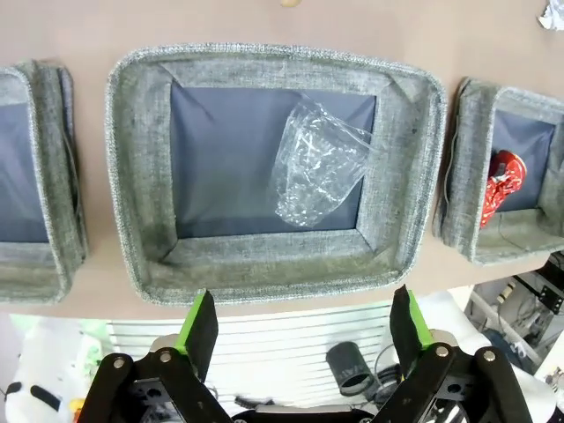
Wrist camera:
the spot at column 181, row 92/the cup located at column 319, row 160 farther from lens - the cup located at column 319, row 160
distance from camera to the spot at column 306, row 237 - 14 inches
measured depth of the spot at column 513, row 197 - 16 inches
